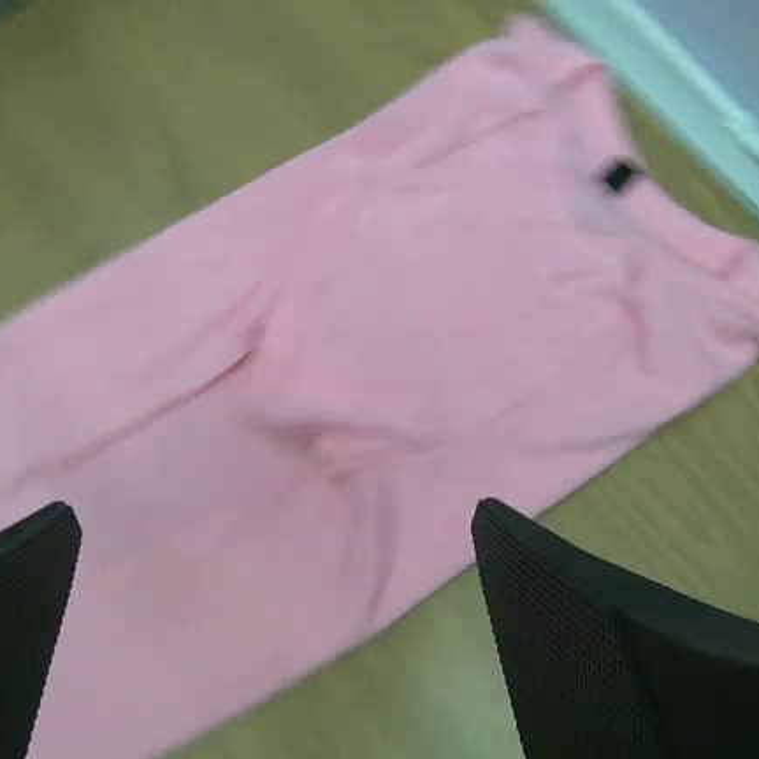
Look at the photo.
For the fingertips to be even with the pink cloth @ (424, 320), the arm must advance 195 millimeters.
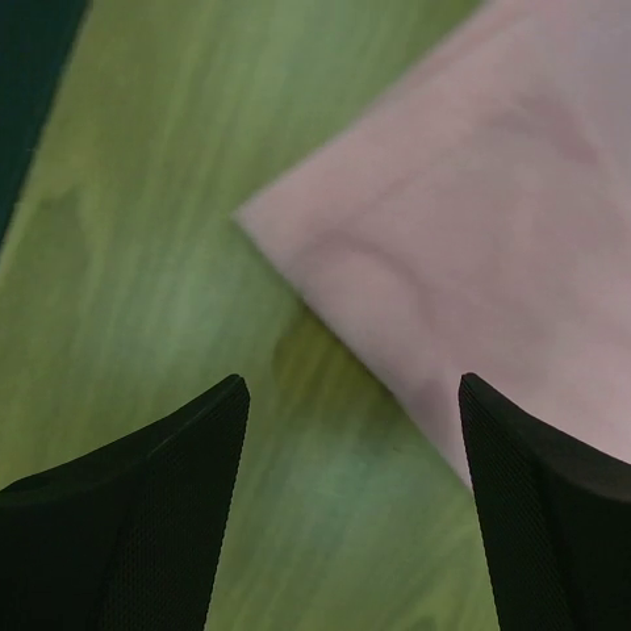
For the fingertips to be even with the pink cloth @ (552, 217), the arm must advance 49 millimeters.
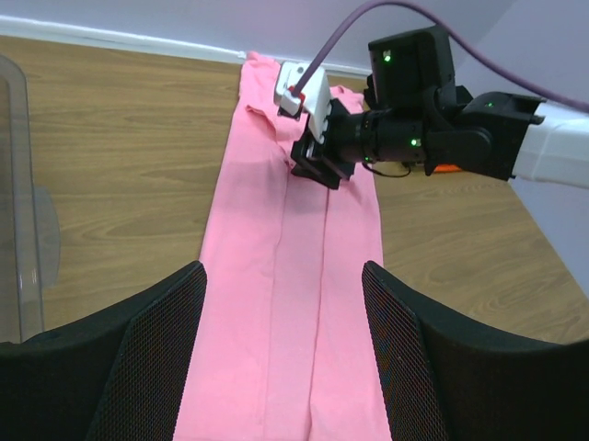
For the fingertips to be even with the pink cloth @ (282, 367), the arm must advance 44 millimeters.
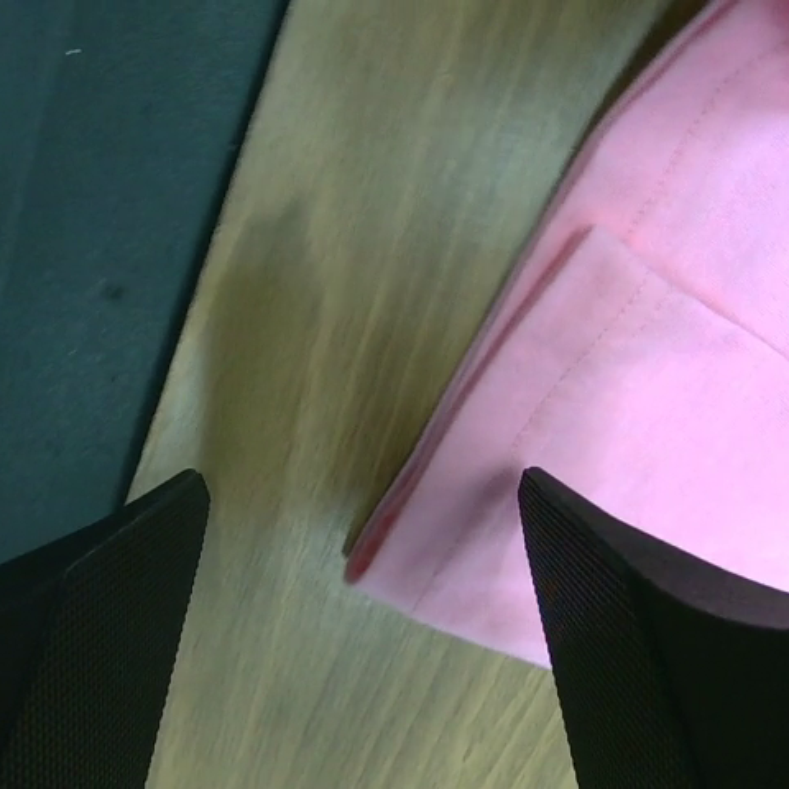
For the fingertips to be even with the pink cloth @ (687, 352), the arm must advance 27 millimeters.
